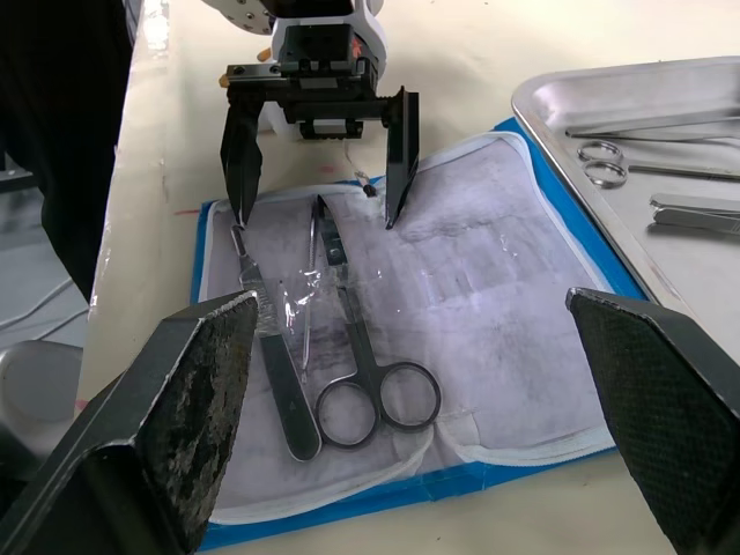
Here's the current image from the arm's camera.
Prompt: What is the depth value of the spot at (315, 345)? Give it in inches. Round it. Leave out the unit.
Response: 7

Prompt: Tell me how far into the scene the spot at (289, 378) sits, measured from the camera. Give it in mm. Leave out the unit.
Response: 171

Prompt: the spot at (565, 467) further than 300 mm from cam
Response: no

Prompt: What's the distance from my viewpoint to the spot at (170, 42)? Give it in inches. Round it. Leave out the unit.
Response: 17

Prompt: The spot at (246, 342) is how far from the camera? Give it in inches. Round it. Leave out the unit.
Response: 4

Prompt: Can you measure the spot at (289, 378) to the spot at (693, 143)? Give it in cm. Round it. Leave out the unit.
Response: 30

